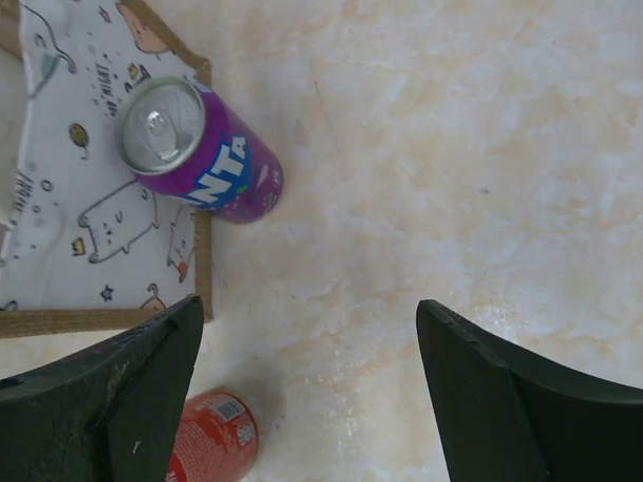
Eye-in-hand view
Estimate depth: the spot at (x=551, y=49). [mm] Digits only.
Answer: 285
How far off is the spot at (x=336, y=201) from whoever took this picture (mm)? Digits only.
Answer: 304
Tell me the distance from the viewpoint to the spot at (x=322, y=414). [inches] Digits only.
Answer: 11
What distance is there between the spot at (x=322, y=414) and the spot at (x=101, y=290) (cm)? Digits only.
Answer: 17
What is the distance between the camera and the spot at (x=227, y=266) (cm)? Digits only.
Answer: 32
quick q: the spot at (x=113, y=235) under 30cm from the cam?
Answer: yes
